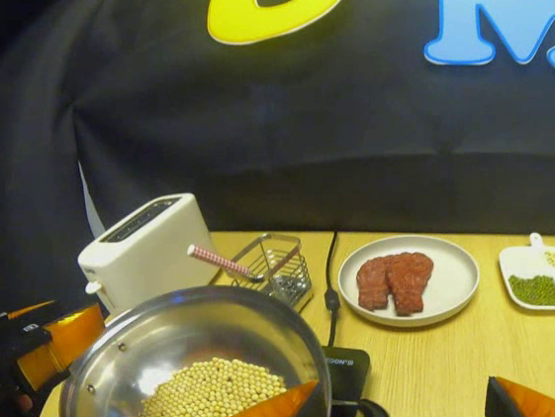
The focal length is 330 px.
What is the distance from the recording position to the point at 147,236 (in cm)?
44.7

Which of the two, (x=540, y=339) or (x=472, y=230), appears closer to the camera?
(x=540, y=339)

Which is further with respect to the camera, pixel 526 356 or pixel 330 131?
pixel 330 131

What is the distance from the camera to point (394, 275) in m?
0.409

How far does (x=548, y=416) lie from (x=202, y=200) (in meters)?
0.749

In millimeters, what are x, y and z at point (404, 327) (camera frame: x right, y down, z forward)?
(153, 170, 351)

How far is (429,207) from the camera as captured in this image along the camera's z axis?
52.2cm

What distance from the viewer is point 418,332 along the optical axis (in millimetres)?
336

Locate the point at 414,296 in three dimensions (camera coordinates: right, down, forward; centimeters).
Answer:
(17.4, 13.0, 37.2)

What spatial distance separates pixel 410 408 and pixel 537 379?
14.6cm

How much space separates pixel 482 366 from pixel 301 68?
22.51 inches

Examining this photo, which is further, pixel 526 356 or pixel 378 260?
pixel 378 260

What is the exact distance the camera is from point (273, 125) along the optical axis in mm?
589

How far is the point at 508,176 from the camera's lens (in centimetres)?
42.7

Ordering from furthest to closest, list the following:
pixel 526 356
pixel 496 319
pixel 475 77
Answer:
pixel 475 77, pixel 496 319, pixel 526 356

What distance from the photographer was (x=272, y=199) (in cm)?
66.3

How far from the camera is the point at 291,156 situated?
0.599 meters

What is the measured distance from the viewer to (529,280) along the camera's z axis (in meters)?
0.331

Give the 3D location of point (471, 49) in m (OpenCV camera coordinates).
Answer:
(0.261, -0.301, 0.377)

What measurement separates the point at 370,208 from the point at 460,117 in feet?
0.821

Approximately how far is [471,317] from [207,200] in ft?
1.999

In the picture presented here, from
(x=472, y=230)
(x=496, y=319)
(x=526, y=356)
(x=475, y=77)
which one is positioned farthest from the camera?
(x=472, y=230)

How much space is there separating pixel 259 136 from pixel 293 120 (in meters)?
0.080
